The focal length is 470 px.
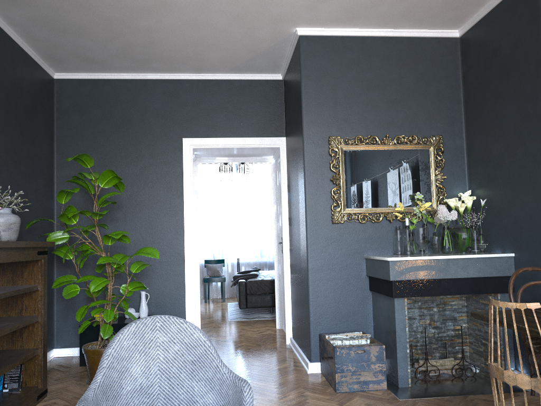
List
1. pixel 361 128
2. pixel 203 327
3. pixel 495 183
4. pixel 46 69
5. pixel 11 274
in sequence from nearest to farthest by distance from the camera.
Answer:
pixel 11 274
pixel 495 183
pixel 361 128
pixel 46 69
pixel 203 327

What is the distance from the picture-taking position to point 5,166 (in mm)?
3884

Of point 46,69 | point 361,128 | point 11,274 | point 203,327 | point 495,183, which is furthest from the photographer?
point 203,327

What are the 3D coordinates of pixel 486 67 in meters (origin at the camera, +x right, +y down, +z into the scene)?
(1.80, -1.19, 3.90)

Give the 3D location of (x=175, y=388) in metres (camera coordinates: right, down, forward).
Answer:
(-0.40, 0.75, 1.97)

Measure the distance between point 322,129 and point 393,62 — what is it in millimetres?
914

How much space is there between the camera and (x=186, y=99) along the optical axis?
5.19m

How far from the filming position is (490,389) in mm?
3387

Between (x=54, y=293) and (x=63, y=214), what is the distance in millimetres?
1588

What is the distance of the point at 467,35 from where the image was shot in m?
4.20

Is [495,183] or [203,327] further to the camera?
[203,327]

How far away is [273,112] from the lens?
5.28 metres

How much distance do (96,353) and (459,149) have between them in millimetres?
3579

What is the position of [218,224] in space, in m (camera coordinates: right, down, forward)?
(-1.07, 0.30, 9.66)

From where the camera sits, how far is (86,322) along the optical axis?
384cm

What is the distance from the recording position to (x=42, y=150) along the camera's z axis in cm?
469

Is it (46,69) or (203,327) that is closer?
(46,69)

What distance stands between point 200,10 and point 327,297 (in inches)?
103

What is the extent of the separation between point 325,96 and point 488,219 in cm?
175

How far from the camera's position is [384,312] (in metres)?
3.76

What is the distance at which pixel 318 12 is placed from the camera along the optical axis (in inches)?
153

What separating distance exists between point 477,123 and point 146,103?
3.37 m

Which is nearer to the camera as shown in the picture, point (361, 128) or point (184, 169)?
point (361, 128)
